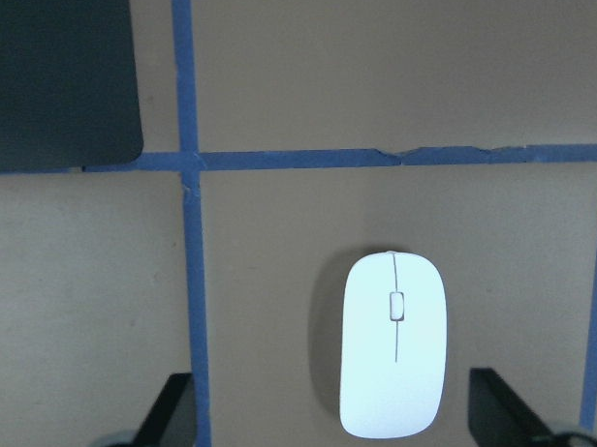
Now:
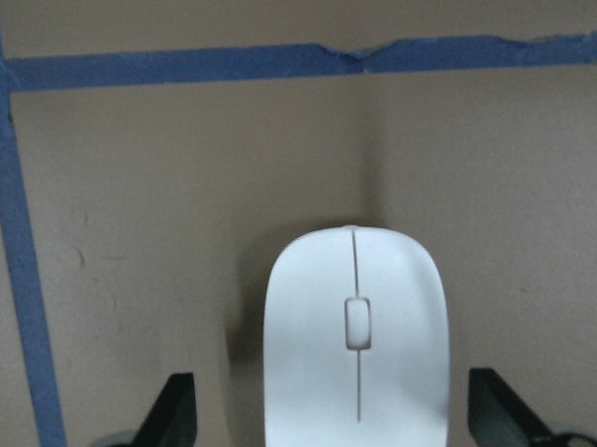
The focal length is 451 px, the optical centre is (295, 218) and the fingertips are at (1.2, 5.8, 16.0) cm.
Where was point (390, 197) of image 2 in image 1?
[412, 235]
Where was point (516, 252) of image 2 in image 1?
[484, 267]
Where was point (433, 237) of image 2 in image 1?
[437, 258]
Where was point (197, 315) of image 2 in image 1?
[295, 302]
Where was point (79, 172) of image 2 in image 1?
[234, 217]
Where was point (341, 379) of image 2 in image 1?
[386, 338]
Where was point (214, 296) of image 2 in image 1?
[307, 290]
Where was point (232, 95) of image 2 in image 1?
[326, 175]
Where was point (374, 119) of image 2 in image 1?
[405, 191]
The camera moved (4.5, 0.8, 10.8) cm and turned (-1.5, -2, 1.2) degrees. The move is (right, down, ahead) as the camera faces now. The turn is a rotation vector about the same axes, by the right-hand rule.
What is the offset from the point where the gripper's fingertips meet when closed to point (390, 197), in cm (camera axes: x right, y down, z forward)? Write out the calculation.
In image 1: (412, 235)
Lens distortion: small
Without the rotation = (412, 235) rotated by (1.5, 2, -1.2) degrees = (429, 221)
Shift in x = 429 - 390 = 39 px
Pixels from centre = 429 - 295 = 134 px
Depth = (focal length * move right - pixels from centre * move ahead) / shift = (451 * 4.5 - 134 * 10.8) / 39 = (2029.5 - 1447.2) / 39 = 582.3 / 39 = 14.9 cm
Right of the camera = (x - centre x) * depth / focal length = (390 - 295) * 14.9 / 451 = 3.1 cm
Down from the camera = (y - centre y) * depth / focal length = (197 - 218) * 14.9 / 451 = -0.7 cm
From the fingertips = (right, down, depth) - fingertips = (3.1, -0.7, 14.9) - (1.2, 5.8, 16.0) = (1.9, -6.5, -1.1) cm
Would closing now pinch that exact spot? no
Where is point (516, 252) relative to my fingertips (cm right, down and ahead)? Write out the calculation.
In image 1: (484, 267)
Lens distortion: small, but the shift is too small to rely on once the turn is undone
Estimated depth ≈ 15.5 cm
Right of the camera = (x - centre x) * depth / focal length = (516 - 295) * 15.5 / 451 = 7.6 cm
Down from the camera = (y - centre y) * depth / focal length = (252 - 218) * 15.5 / 451 = 1.2 cm
From the fingertips = (right, down, depth) - fingertips = (7.6, 1.2, 15.5) - (1.2, 5.8, 16.0) = (6.4, -4.6, -0.5) cm
Would closing now pinch that exact spot? no
